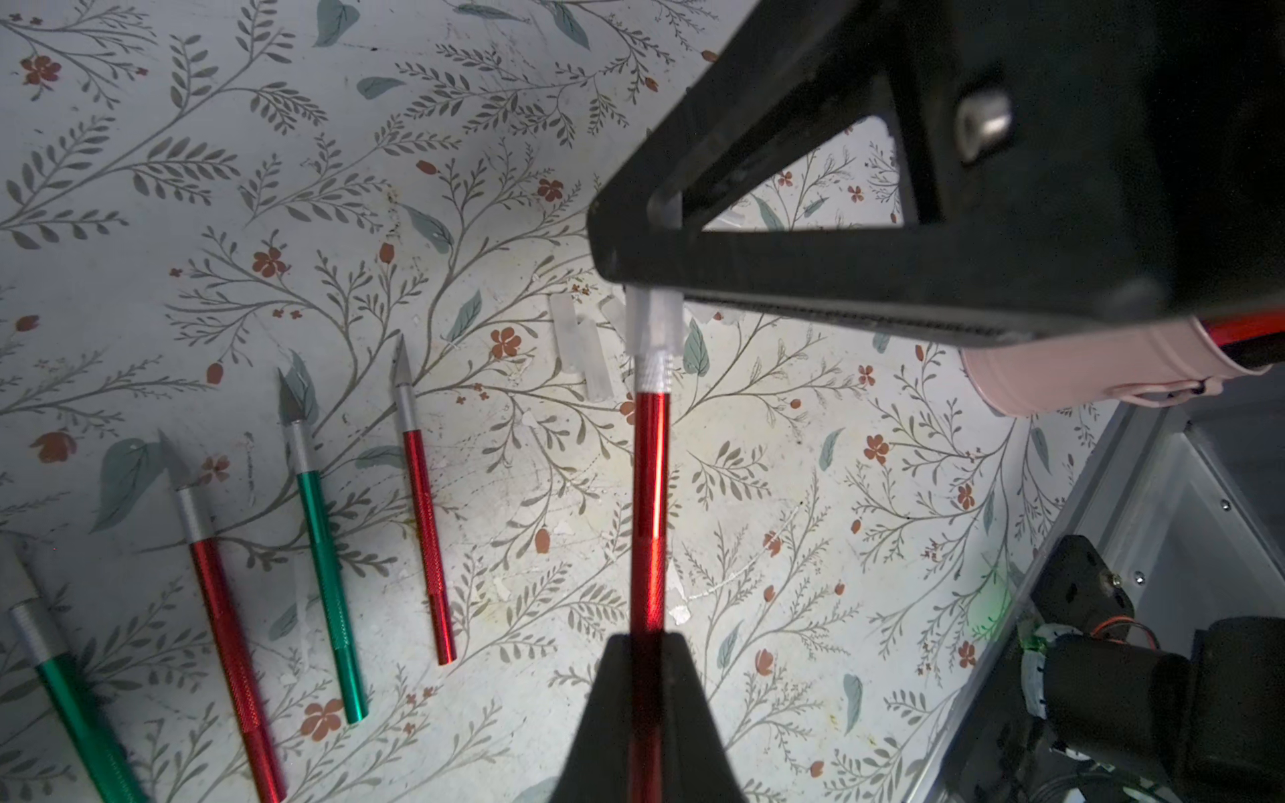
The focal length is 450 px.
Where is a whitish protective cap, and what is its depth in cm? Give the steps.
Pixel: (653, 305)
Endpoints: (626, 321), (683, 322)
Size in pixels = √((683 − 626)² + (322 − 321)²) = 57 px
Actual size ≈ 1.1 cm
Depth = focal length × actual size ÷ size in pixels = 450 × 1.1 ÷ 57 = 8.7 cm
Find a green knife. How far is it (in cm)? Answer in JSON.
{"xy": [292, 411], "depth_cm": 19.3}
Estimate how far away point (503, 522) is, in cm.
21.1
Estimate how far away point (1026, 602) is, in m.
0.305
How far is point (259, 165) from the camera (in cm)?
20.9
